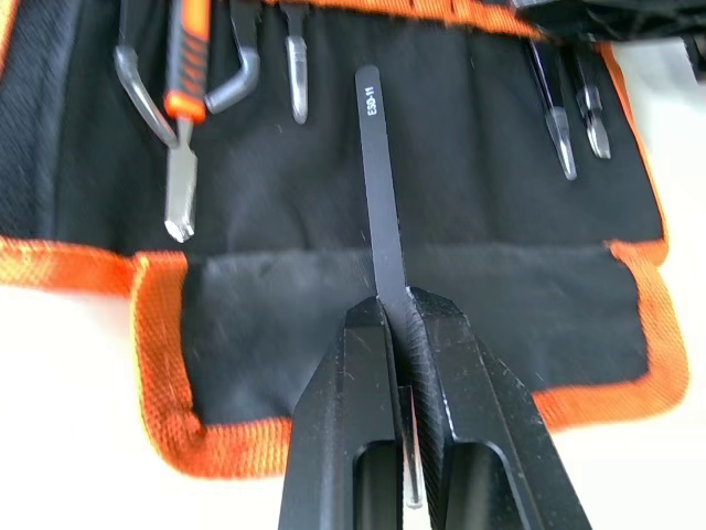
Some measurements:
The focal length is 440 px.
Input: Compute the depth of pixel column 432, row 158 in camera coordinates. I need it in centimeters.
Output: 13.5cm, roughly.
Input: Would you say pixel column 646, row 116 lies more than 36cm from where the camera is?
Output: no
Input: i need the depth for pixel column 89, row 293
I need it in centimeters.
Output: Depth: 10.0cm.
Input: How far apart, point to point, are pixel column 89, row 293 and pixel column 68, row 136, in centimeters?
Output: I'd say 3.7cm.
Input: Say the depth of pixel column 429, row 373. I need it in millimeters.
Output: Depth: 69mm.
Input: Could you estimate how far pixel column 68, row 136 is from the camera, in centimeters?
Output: 10.0cm from the camera.
